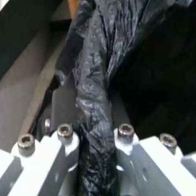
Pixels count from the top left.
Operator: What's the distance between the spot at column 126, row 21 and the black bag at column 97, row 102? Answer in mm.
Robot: 45 mm
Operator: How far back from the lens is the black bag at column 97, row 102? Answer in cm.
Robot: 10 cm
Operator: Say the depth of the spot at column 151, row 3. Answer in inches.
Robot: 5 in
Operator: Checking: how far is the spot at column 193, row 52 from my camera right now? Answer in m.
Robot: 0.17 m
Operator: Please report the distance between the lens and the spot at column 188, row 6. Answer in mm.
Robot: 136 mm
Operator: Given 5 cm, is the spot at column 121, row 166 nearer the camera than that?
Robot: No
